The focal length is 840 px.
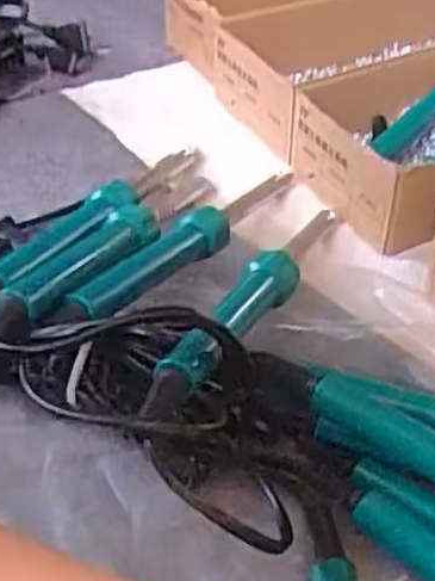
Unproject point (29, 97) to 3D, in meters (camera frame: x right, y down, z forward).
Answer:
(-0.132, -0.136, 0.612)

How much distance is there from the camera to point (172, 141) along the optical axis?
23.97 inches

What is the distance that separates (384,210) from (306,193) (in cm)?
8.8

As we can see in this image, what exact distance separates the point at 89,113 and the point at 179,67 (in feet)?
0.300

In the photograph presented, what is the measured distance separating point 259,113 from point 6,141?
0.553ft

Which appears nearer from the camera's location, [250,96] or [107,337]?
[107,337]

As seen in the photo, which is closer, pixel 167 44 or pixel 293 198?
pixel 293 198

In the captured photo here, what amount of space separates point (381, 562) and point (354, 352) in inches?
3.89

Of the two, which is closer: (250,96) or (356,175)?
(356,175)

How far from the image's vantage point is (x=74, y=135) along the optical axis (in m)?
0.572

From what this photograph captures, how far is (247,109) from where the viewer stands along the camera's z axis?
0.567m

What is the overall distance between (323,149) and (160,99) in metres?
0.183

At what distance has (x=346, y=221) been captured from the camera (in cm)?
49.4

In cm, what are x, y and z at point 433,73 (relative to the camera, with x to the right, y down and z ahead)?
(14.2, -14.3, 55.1)

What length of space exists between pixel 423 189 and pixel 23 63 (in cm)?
32.9

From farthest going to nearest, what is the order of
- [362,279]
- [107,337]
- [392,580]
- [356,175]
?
[356,175]
[362,279]
[107,337]
[392,580]

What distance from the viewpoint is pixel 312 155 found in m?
0.495

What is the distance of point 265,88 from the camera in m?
0.545

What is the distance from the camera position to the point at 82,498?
1.127 ft

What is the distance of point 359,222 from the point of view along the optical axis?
19.10 inches

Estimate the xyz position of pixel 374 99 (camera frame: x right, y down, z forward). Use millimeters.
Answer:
(104, -125, 551)

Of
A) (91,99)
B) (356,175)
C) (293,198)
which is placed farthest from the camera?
(91,99)

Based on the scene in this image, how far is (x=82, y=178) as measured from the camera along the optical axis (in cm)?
52.6
